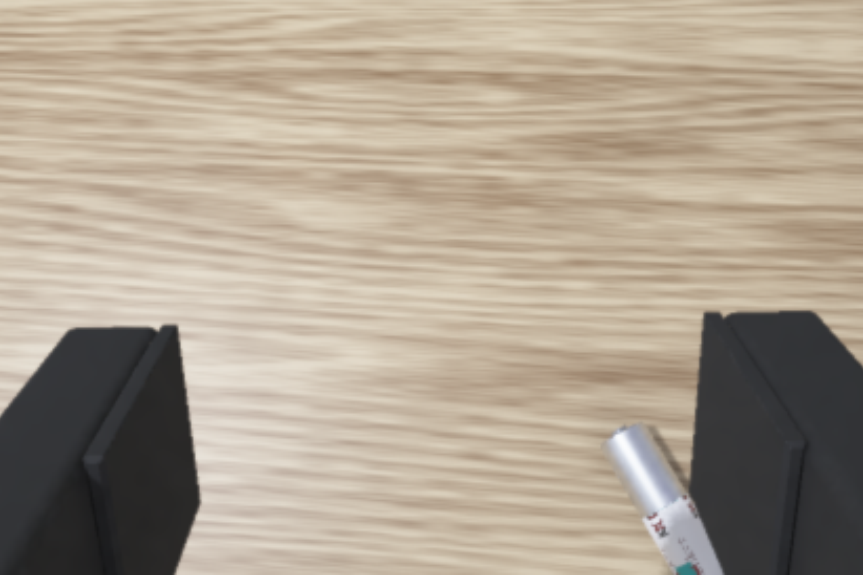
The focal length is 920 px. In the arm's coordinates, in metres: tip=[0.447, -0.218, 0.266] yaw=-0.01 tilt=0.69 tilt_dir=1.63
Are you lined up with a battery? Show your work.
Battery: pixel (660, 500)
Where the gripper would land if it went straight down: (481, 483)
Error right in the picture: about 0.048 m
Error up in the picture: about -0.006 m
Picture right, in the arm's axes = (cos(yaw), sin(yaw)) = (cos(-0.01), sin(-0.01)) = (1.000, -0.010)
Picture up, in the arm's axes = (-sin(yaw), cos(yaw)) = (0.010, 1.000)
Move = error right * picture right + error up * picture up = 0.048 * (1.000, -0.010) + (-0.006) * (0.010, 1.000) = (0.048, -0.006) m
New position = tip + move = (0.447, -0.218) + (0.048, -0.006) = (0.495, -0.224) m
Distance to move = sqrt(0.048^2 + (-0.006)^2) = 0.048 m
Lined up (within 0.02 m)? 0.048 >= 0.02, so no
